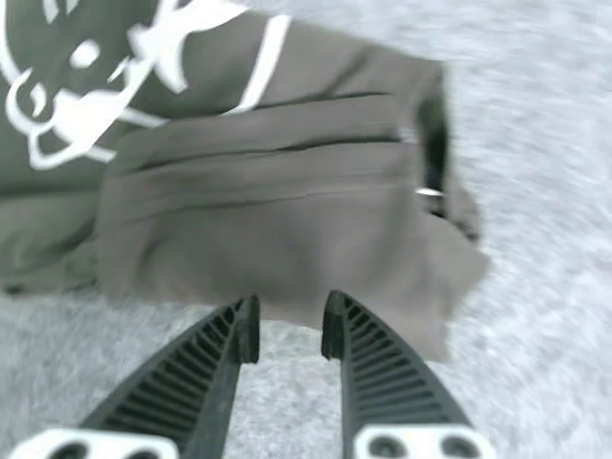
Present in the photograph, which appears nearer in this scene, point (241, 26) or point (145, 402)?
point (145, 402)

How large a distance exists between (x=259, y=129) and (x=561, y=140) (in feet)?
0.409

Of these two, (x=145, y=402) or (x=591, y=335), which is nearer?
(x=145, y=402)

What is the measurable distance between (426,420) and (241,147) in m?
0.105

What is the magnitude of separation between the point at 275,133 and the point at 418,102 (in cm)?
5.9

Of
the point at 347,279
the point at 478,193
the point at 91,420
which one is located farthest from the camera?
the point at 478,193

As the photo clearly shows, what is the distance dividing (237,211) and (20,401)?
133mm

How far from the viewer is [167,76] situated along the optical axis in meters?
0.167

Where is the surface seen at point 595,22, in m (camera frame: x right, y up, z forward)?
(0.126, 0.087, 0.184)

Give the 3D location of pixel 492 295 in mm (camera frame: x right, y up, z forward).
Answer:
(77, -28, 174)

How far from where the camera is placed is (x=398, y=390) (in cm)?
8.9

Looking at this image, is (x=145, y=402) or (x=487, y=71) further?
(x=487, y=71)

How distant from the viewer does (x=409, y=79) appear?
0.171m

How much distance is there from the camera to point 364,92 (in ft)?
0.551

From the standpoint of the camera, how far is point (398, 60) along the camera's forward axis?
0.569ft

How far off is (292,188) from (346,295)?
1.65 inches

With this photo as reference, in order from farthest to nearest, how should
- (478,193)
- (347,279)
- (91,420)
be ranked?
(478,193)
(347,279)
(91,420)

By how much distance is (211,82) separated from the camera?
166 mm

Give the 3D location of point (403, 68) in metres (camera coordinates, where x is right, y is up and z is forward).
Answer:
(0.041, 0.062, 0.173)

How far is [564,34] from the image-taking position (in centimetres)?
18.5

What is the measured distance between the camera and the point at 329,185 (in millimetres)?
144

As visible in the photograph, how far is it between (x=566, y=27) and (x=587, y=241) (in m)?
0.092

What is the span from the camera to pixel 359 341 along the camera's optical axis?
0.104m
